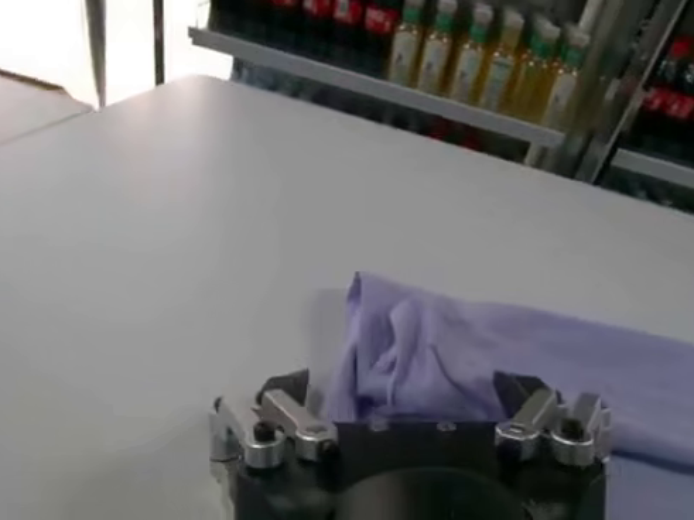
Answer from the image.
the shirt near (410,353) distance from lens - 24.9 centimeters
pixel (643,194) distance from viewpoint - 118.2 centimeters
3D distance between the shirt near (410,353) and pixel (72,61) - 213.8 centimeters
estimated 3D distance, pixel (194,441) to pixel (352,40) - 101.4 centimeters
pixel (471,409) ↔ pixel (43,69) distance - 227.5 centimeters
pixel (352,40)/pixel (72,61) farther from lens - Pixel (72,61)
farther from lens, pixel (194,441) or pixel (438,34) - Pixel (438,34)
